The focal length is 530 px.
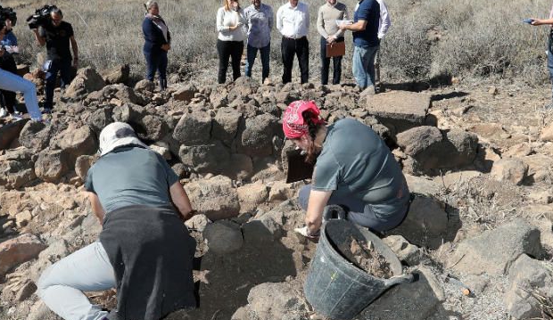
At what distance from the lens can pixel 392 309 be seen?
3.17 meters

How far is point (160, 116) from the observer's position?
208 inches

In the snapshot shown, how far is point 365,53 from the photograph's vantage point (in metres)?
6.58

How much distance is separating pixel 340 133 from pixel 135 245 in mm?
1379

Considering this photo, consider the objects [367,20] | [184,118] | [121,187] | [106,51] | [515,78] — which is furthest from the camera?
[106,51]

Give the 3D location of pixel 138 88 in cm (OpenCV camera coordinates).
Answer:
(-165, -85, 634)

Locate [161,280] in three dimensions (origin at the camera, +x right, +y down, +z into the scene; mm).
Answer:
(-606, 636, 2803)

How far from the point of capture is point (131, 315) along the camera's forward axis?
2.82m

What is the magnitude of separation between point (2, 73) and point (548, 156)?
5.21 metres

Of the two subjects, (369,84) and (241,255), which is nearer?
(241,255)

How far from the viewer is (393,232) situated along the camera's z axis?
398 centimetres

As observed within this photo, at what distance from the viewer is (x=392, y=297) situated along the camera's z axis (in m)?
3.18

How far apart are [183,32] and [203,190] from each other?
323 inches

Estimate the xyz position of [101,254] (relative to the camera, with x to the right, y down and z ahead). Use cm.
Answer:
(-96, 52, 289)

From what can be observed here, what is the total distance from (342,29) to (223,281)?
170 inches

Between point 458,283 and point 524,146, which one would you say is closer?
point 458,283

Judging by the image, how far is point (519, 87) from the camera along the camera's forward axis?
7400 millimetres

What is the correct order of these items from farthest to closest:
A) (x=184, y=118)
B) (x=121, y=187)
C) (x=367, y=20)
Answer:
(x=367, y=20) > (x=184, y=118) > (x=121, y=187)

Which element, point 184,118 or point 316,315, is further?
point 184,118

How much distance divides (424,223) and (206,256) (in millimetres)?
1589

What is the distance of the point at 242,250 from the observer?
3.71 m

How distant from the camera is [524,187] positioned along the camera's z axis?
15.4 feet

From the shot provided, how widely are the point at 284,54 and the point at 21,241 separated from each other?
4.58 meters
